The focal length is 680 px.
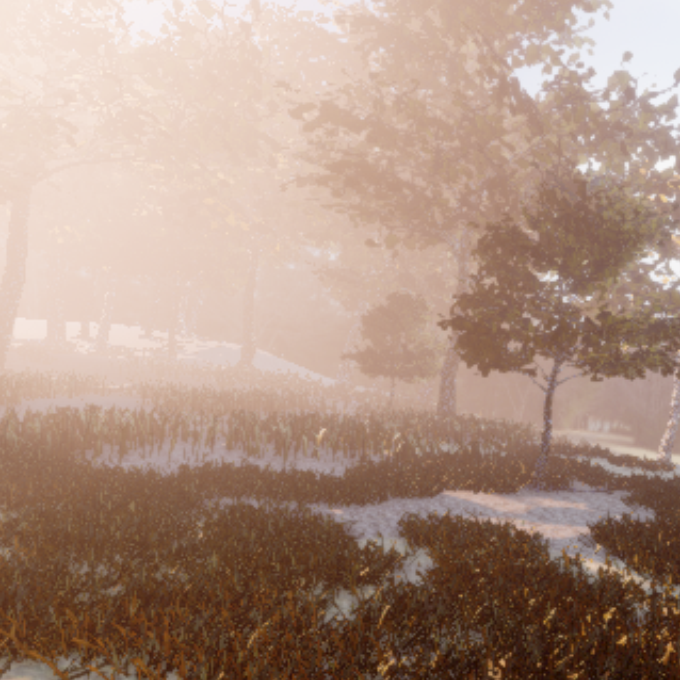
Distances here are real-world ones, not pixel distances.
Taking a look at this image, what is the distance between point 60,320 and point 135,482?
59.7 meters

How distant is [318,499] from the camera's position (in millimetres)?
15155

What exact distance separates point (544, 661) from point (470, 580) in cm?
250

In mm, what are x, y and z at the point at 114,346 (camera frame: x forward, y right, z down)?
(76823, -22413, 921)

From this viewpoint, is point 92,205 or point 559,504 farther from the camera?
point 92,205

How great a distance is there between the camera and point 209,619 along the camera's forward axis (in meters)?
7.34

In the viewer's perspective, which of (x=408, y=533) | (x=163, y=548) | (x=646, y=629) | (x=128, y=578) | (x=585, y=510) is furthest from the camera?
(x=585, y=510)

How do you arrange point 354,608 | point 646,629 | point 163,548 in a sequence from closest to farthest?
point 646,629 < point 354,608 < point 163,548

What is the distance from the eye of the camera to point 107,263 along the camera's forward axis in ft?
226

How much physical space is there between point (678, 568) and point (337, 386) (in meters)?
48.7

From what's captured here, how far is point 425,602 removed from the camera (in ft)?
26.0

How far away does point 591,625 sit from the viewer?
7166 millimetres

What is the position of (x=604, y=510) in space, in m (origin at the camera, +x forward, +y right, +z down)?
(16.19, 6.73, 4.35)

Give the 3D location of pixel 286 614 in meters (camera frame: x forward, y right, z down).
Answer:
(7.82, -0.54, 3.12)

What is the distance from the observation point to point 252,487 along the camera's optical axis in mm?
15937

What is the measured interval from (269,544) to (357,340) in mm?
49187

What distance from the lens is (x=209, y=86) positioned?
1688 inches

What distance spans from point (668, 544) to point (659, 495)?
5.51 metres

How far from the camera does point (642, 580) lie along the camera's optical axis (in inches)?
401

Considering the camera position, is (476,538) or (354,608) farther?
(476,538)

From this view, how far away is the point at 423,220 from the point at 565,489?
57.2 ft

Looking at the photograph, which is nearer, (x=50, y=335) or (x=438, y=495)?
(x=438, y=495)

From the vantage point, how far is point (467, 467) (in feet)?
67.2
